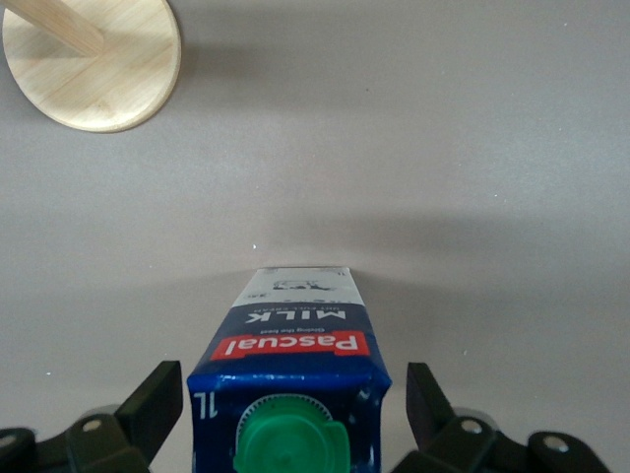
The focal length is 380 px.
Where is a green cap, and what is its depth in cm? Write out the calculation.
Position in the image: (287, 434)
Edge pixels: (237, 433), (346, 433)
Span in the image = 346 - 237 = 109 px
Physical span ≈ 3.4 cm
Distance = focal length · physical span / span in the image = 380 · 3.4 / 109 = 11.9 cm
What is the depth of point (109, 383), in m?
0.321
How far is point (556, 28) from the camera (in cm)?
29.3
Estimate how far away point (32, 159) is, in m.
0.297
